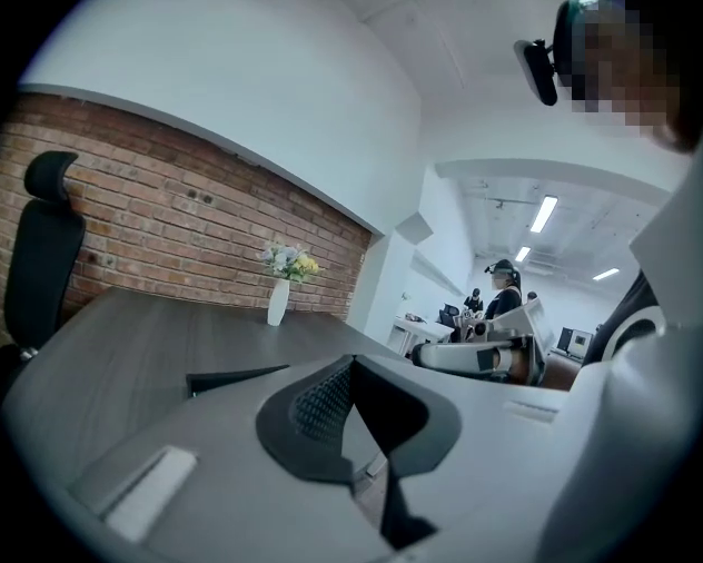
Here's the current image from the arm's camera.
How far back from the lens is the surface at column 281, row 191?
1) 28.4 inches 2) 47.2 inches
1
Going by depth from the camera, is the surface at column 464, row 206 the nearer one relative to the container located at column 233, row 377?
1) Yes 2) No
2
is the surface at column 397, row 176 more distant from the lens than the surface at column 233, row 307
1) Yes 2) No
1
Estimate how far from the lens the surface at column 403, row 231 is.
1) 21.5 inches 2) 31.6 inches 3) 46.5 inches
3
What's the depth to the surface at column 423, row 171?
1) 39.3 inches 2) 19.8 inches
1
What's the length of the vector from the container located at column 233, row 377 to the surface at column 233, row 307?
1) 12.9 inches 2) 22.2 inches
2
